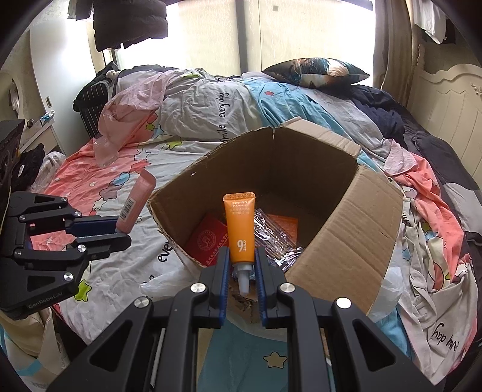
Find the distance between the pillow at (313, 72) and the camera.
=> Approx. 21.2 inches
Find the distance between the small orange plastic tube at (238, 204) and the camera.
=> Approx. 5.3 inches
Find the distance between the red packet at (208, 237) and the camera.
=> Approx. 10.6 inches
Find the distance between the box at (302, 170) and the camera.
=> Approx. 12.3 inches
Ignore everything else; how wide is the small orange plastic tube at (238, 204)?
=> Approx. 0.7 inches
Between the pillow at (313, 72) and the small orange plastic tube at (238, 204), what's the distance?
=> Approx. 28.0 inches
